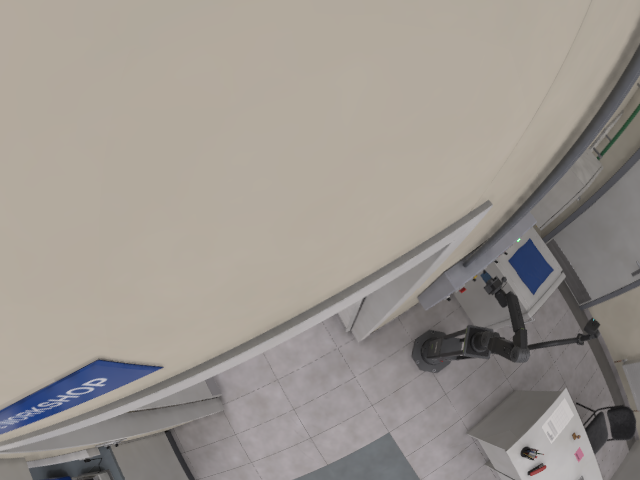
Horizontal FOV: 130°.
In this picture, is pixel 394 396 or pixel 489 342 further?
pixel 394 396

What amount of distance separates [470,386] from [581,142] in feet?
7.955

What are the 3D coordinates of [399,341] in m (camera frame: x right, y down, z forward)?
(0.701, 0.895, 2.306)

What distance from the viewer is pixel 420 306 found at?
2426 millimetres

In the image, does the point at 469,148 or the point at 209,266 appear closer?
the point at 209,266

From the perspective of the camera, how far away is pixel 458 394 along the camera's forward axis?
2.045 m

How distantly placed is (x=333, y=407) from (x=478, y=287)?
1.557 meters

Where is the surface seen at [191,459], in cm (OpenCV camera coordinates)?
(-120.3, 205.5, 187.5)

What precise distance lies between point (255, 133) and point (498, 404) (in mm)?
2964

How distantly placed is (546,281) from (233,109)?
229.3 centimetres

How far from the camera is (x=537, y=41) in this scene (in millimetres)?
109

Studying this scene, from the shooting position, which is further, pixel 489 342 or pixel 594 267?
pixel 594 267

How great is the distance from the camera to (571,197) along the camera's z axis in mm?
1031

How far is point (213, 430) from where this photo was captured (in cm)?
201.6

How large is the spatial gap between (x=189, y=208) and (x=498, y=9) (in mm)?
165

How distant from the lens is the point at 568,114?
27.4 centimetres

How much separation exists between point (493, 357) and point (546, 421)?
93.1 cm

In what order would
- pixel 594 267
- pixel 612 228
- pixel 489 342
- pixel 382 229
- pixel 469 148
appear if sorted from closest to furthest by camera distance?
pixel 469 148 < pixel 382 229 < pixel 489 342 < pixel 612 228 < pixel 594 267

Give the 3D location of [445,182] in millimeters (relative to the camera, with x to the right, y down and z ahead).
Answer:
(109, -50, 224)

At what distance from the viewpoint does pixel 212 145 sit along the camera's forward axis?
0.084 meters

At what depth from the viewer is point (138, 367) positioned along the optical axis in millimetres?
211

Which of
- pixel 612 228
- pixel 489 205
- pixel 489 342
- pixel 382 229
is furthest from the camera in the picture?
pixel 612 228

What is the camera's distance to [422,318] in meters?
2.377
